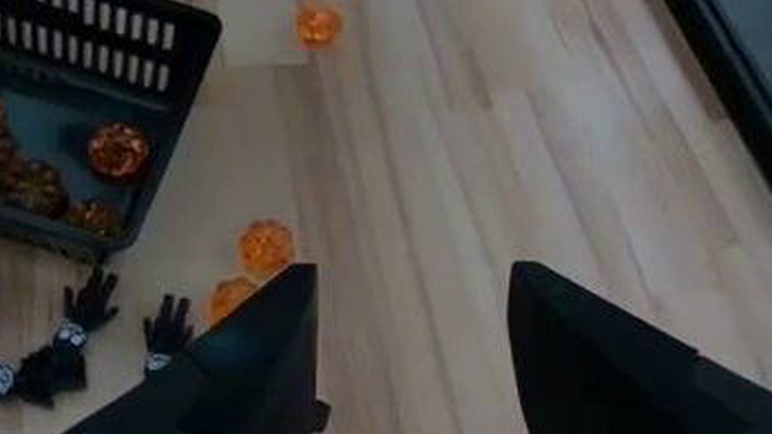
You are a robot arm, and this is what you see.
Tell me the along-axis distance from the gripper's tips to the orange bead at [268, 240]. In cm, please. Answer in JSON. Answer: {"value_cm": 17.8}
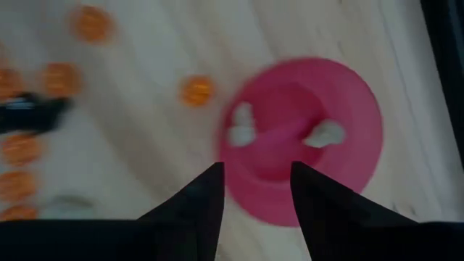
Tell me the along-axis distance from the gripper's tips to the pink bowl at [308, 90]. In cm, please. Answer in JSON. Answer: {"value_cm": 9.2}
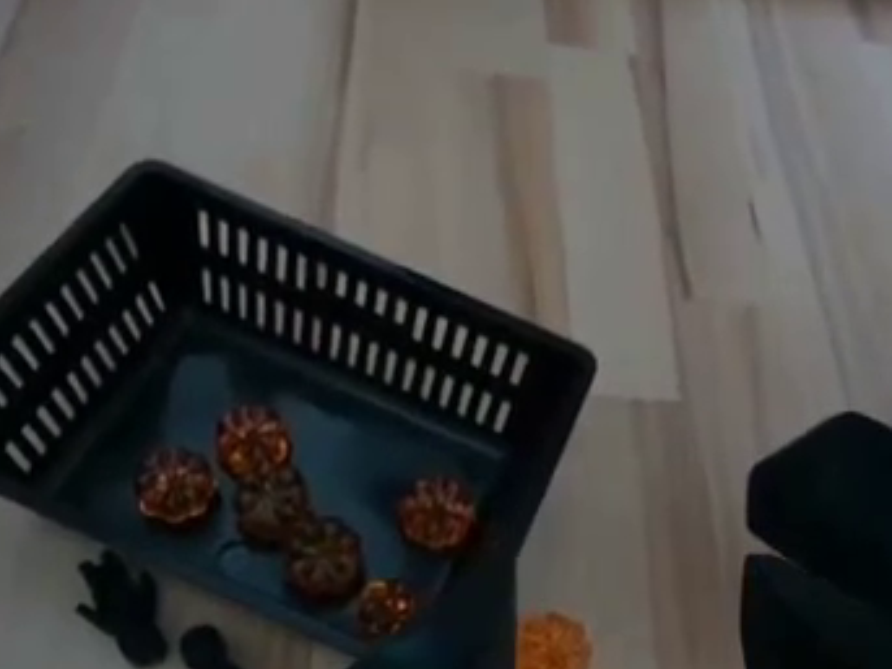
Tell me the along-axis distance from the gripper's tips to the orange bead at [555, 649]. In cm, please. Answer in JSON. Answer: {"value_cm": 12.8}
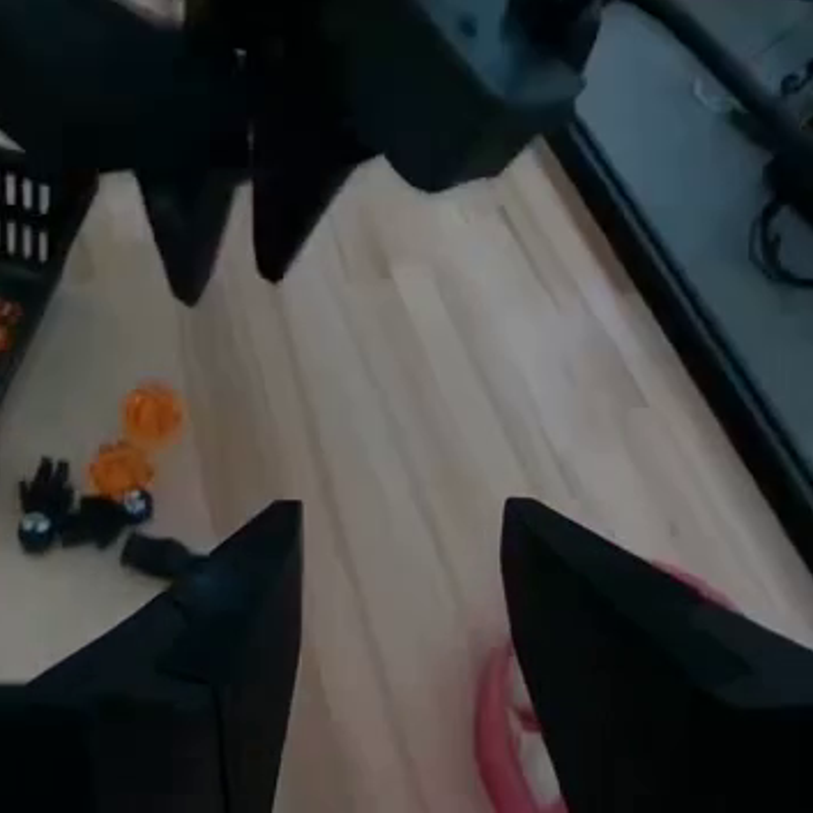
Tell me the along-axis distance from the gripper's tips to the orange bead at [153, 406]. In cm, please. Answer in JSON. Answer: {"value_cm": 18.9}
